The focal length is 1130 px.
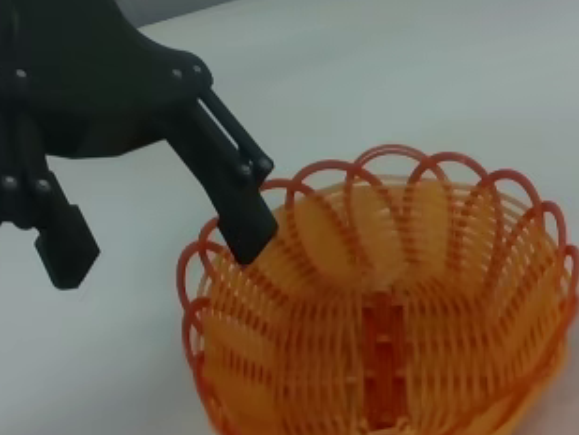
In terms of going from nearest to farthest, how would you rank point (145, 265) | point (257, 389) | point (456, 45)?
point (257, 389) → point (145, 265) → point (456, 45)

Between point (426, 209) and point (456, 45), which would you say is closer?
point (426, 209)

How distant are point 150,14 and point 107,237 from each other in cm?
35.2

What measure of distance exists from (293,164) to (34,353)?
17.7 centimetres

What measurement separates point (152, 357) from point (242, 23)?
398 mm

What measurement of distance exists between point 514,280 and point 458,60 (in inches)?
10.79

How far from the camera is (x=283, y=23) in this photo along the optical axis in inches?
30.73

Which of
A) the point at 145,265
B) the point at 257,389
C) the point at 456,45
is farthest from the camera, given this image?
the point at 456,45

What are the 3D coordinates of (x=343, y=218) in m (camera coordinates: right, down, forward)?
(0.022, 0.000, 0.449)

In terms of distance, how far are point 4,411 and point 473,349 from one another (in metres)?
0.179

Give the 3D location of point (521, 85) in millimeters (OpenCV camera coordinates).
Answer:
(125, -71, 615)

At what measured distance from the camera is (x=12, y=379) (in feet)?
1.484

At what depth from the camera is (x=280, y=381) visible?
0.404m

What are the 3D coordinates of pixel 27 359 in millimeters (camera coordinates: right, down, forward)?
(-108, 58, 464)

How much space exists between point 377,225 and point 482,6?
1.086 feet

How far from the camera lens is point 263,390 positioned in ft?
1.306

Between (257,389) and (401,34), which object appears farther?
(401,34)

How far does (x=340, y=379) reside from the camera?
0.408 m

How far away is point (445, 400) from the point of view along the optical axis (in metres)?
0.392

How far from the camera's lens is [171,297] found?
0.487 m

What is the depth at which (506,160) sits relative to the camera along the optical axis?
54.3 cm

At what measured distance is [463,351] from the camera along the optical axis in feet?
1.349
